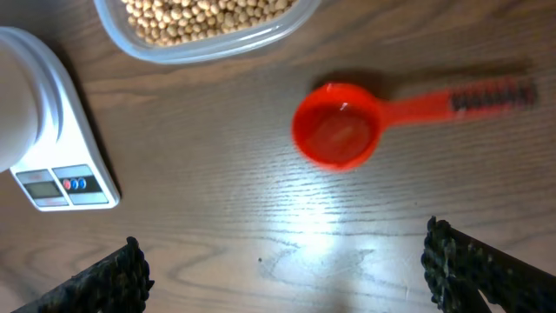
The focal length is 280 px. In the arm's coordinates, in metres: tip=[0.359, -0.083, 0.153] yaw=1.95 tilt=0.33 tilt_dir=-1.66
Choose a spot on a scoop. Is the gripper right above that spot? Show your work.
Scoop: at (342, 118)
Going straight down, the gripper lands at: (329, 151)
Error right in the picture ≈ 0.009 m
Error up in the picture ≈ 0.025 m
Picture right, in the arm's axes = (cos(yaw), sin(yaw)) = (cos(1.95), sin(1.95)) = (-0.370, 0.929)
Picture up, in the arm's axes = (-sin(yaw), cos(yaw)) = (-0.929, -0.370)
Move = error right × picture right + error up × picture up = 0.009 × (-0.370, 0.929) + 0.025 × (-0.929, -0.370) = (-0.027, -0.001) m
Goal = tip + move = (0.359, -0.083) + (-0.027, -0.001) = (0.332, -0.084) m
Length of the move = √((-0.027)² + (-0.001)²) = 0.027 m
Lined up (within 0.02 m)? 0.027 ≥ 0.02, so no
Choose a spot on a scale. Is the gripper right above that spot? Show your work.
Scale: at (61, 174)
Going straight down, the gripper lands at: (329, 151)
Error right in the picture ≈ -0.322 m
Error up in the picture ≈ -0.060 m
Picture right, in the arm's axes = (cos(yaw), sin(yaw)) = (cos(1.95), sin(1.95)) = (-0.370, 0.929)
Picture up, in the arm's axes = (-sin(yaw), cos(yaw)) = (-0.929, -0.370)
Move = error right × picture right + error up × picture up = -0.322 × (-0.370, 0.929) + (-0.060) × (-0.929, -0.370) = (0.175, -0.277) m
Goal = tip + move = (0.359, -0.083) + (0.175, -0.277) = (0.534, -0.360) m
Length of the move = √(0.175² + (-0.277)²) = 0.328 m
Lined up (within 0.02 m)? 0.328 ≥ 0.02, so no
